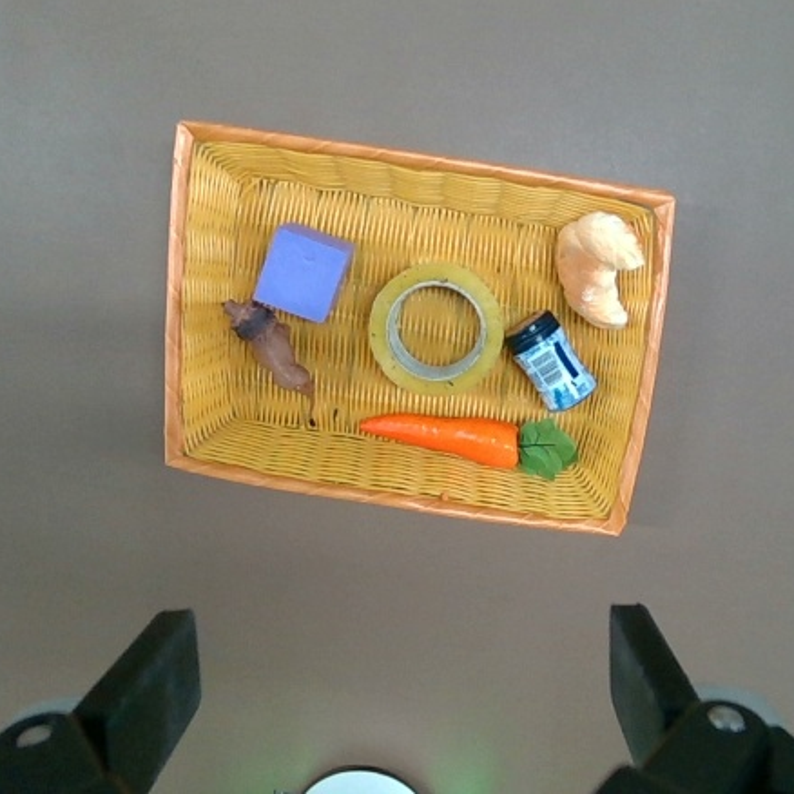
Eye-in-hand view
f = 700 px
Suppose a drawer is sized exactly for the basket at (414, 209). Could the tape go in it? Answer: yes
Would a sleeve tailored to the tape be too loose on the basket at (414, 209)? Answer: no
